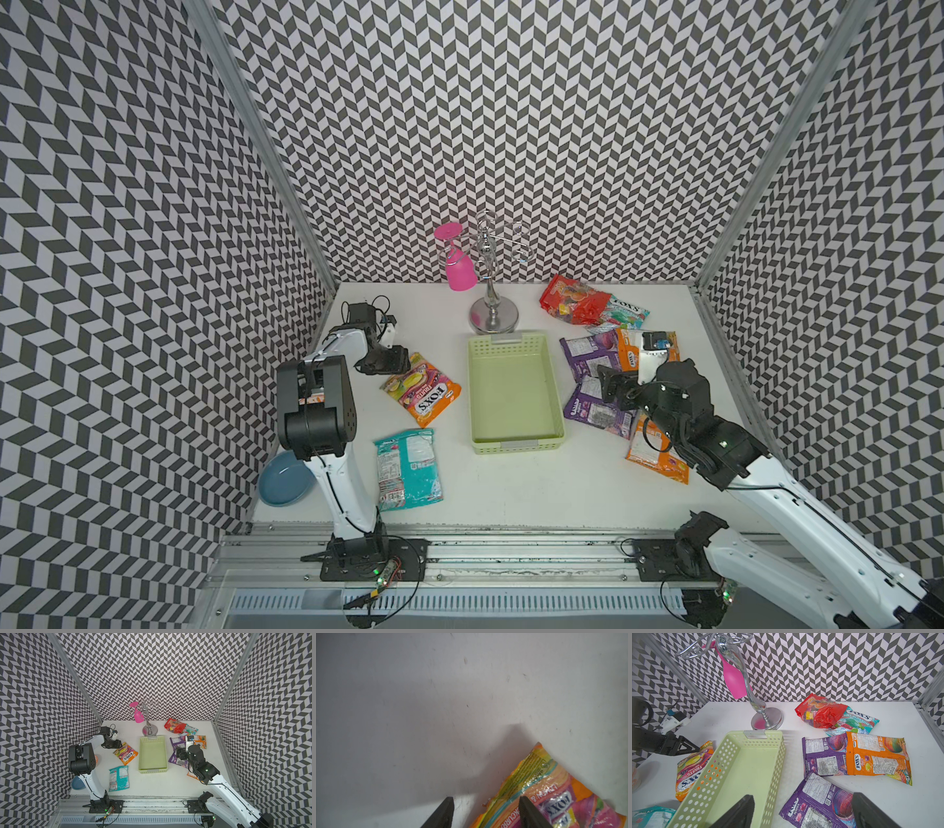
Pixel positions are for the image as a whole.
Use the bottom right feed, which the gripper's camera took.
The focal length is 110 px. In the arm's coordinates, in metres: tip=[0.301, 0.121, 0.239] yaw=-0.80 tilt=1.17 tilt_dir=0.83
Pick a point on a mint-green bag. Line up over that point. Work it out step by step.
Mint-green bag: at (858, 720)
Going straight down, the gripper lands at: (808, 820)
Error right in the image ~ 0.206 m
Error up in the image ~ 0.280 m
Image right, in the arm's axes = (cos(yaw), sin(yaw)) = (cos(-0.80), sin(-0.80)) = (0.697, -0.717)
Image up, in the arm's axes = (-sin(yaw), cos(yaw)) = (0.717, 0.697)
Move = error right * image right + error up * image up = 0.206 * (0.697, -0.717) + 0.280 * (0.717, 0.697) = (0.344, 0.047) m
Target = tip + move = (0.301, 0.121) + (0.344, 0.047) = (0.645, 0.168) m
Distance to move = sqrt(0.344**2 + 0.047**2) = 0.347 m
Lined up to begin with (within 0.02 m)? 0.347 >= 0.02, so no
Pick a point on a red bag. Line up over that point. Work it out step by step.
Red bag: at (819, 712)
Going straight down, the gripper lands at: (808, 820)
Error right in the image ~ 0.067 m
Error up in the image ~ 0.303 m
Image right, in the arm's axes = (cos(yaw), sin(yaw)) = (cos(-0.80), sin(-0.80)) = (0.697, -0.717)
Image up, in the arm's axes = (-sin(yaw), cos(yaw)) = (0.717, 0.697)
Move = error right * image right + error up * image up = 0.067 * (0.697, -0.717) + 0.303 * (0.717, 0.697) = (0.264, 0.163) m
Target = tip + move = (0.301, 0.121) + (0.264, 0.163) = (0.565, 0.284) m
Distance to move = sqrt(0.264**2 + 0.163**2) = 0.310 m
Lined up to begin with (within 0.02 m)? 0.310 >= 0.02, so no
